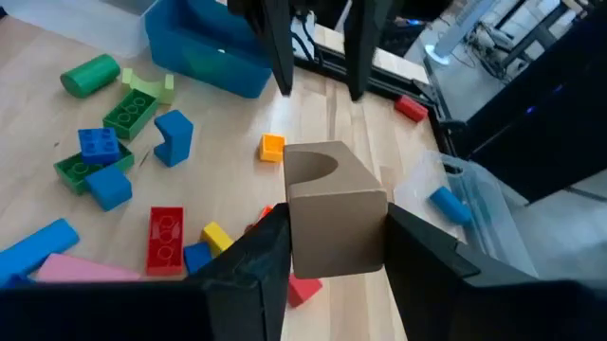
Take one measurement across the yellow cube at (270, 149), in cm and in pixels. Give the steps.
Actual size ≈ 3.9 cm
Edge pixels: (269, 161), (273, 134)
Apparent size = √((273 − 269)² + (161 − 134)²) = 27 px
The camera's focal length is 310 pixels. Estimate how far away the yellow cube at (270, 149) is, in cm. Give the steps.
Distance from the camera = focal length × actual size ÷ apparent size = 310 × 3.9 ÷ 27 = 44.8 cm
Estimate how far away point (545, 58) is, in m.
1.441
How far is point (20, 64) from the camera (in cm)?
37.2
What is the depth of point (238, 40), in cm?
53.6
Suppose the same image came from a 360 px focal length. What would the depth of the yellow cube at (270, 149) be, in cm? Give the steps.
Distance from the camera = focal length × actual size ÷ apparent size = 360 × 3.9 ÷ 27 = 52.0 cm
